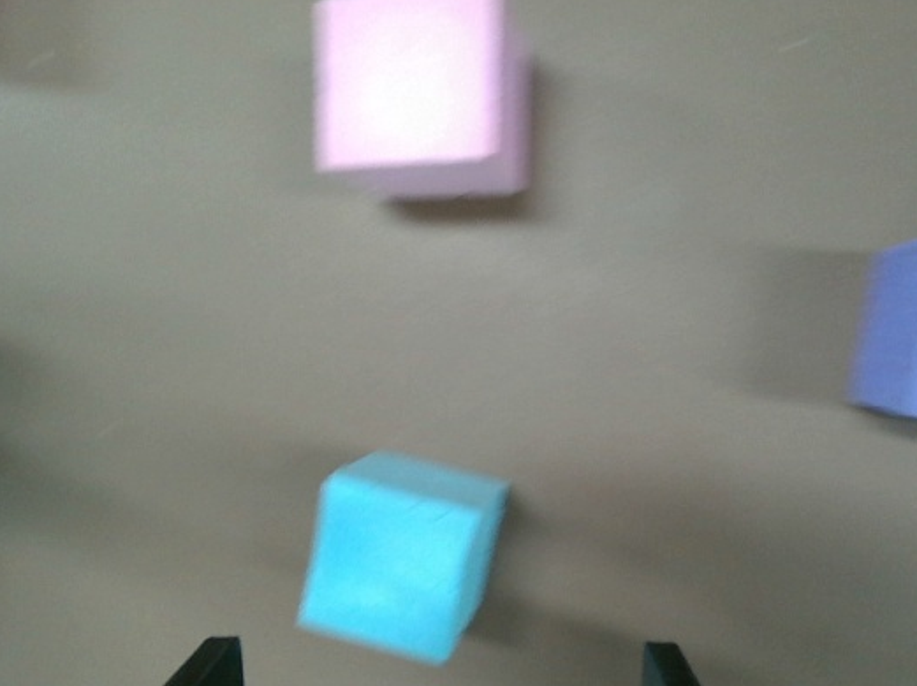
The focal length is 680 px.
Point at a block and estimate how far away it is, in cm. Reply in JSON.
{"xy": [405, 537], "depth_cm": 25.4}
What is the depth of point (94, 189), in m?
0.34
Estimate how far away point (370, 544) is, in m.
0.26
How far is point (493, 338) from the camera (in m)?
0.30
